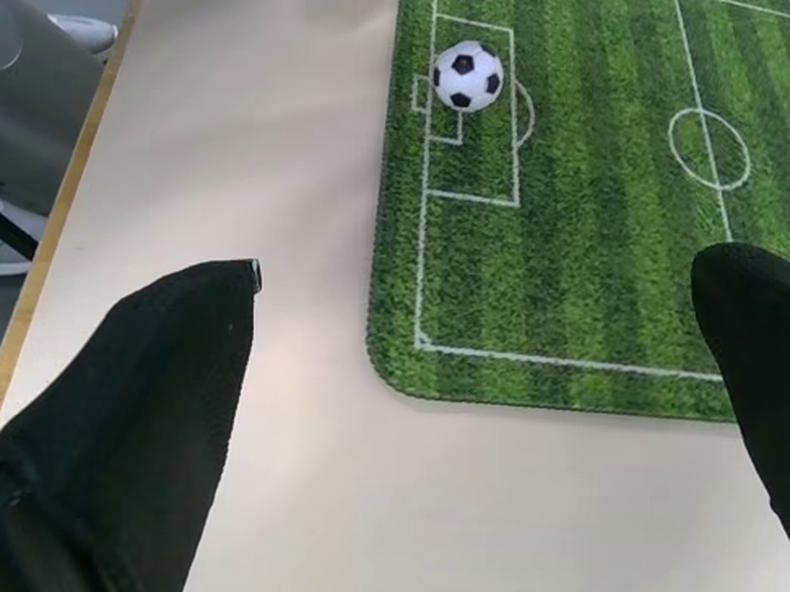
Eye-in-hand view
The soccer ball has a width of 2.2 centimeters.
From the lens, the soccer ball is about 19.4 centimeters away.
